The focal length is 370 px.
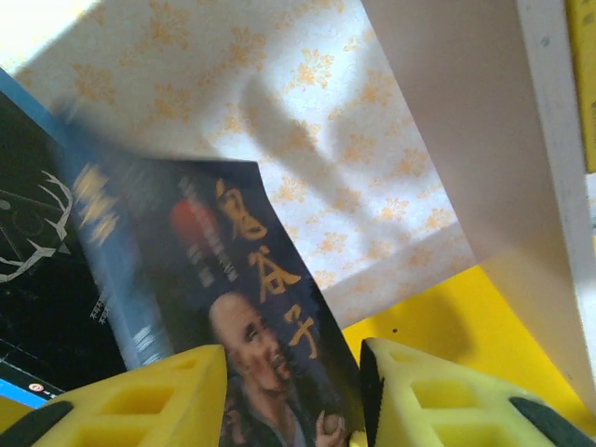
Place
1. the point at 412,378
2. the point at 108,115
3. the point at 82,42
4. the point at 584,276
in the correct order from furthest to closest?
the point at 108,115, the point at 82,42, the point at 584,276, the point at 412,378

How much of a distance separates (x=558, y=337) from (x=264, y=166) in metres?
0.420

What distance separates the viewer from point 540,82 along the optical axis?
0.114 meters

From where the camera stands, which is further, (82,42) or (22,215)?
(82,42)

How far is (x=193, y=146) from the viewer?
1.745 feet

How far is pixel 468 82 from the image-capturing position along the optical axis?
0.166 metres

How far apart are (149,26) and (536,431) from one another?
50.9 centimetres

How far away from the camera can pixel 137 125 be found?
0.502 m

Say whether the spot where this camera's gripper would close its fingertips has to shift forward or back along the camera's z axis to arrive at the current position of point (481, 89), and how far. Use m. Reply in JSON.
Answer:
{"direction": "forward", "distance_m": 0.063}

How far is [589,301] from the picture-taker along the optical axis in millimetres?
186

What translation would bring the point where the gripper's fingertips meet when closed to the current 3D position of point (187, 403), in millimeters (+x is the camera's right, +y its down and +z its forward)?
(-20, -4, -30)

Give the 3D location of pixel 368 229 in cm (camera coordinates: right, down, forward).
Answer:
(13.7, 1.0, 67.1)

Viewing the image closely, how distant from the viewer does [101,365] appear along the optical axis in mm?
194

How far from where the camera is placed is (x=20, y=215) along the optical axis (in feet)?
0.631

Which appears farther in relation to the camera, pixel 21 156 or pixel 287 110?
pixel 287 110

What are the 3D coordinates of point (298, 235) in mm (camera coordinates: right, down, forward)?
(9, 19, 658)

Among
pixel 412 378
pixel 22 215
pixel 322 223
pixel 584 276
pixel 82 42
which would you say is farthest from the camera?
pixel 322 223

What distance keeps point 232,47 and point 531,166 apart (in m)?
0.408

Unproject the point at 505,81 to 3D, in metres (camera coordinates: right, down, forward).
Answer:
(0.077, -0.052, 0.132)

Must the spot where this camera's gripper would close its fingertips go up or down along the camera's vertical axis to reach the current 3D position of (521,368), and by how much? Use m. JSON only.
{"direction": "down", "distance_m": 0.107}

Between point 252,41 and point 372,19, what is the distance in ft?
0.750

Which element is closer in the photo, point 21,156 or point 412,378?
point 412,378

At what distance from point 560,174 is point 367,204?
501 mm

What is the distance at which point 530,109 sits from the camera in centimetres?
12.5

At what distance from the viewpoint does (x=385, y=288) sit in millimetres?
776

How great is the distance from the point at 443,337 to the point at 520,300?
113 mm

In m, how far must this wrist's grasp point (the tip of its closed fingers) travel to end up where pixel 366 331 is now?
0.413
